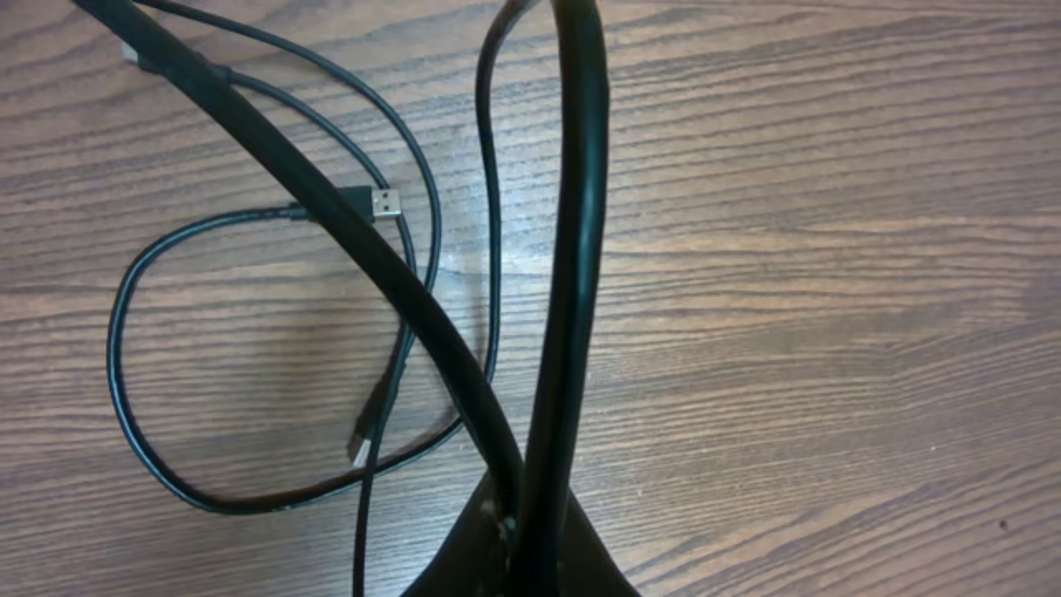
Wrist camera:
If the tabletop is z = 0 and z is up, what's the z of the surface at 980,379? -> Roughly 0.00 m.
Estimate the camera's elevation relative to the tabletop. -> Roughly 0.26 m.
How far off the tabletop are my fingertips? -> Roughly 0.17 m.
